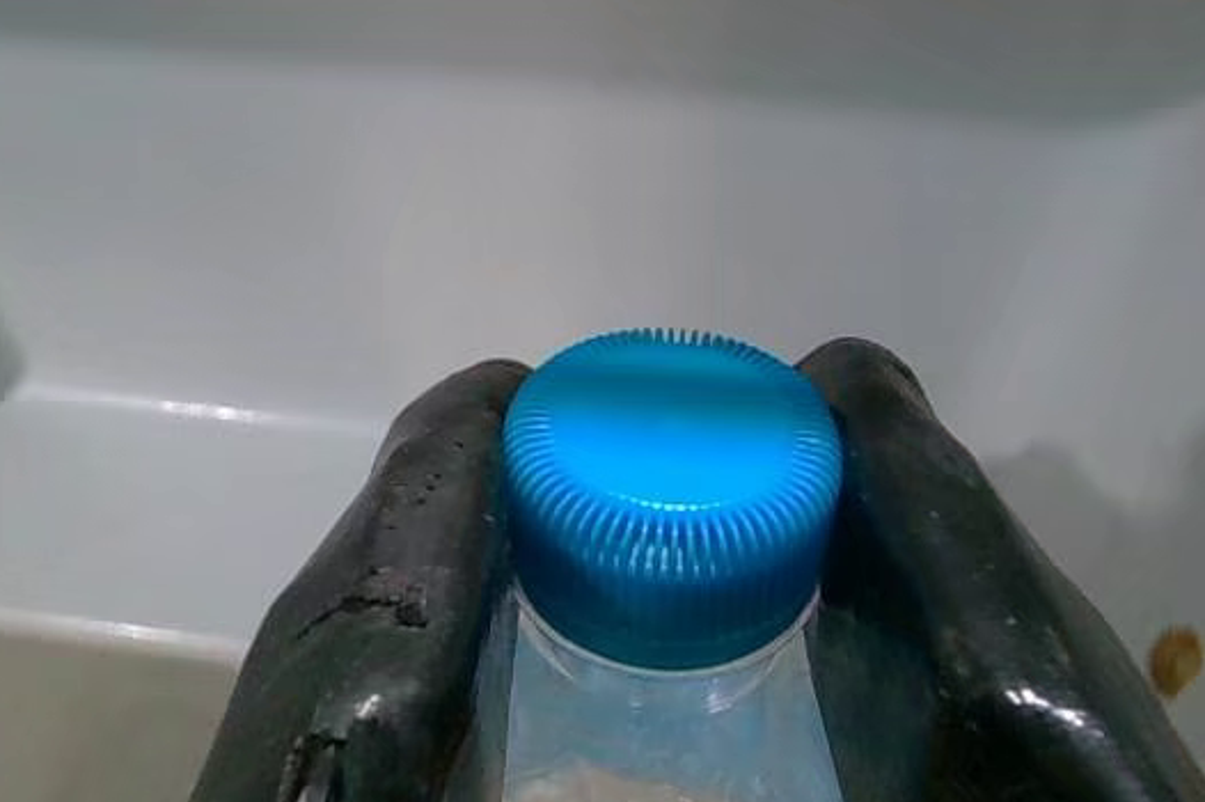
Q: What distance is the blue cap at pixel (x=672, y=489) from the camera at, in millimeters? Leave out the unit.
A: 72
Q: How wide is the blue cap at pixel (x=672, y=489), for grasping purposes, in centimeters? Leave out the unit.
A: 2.6
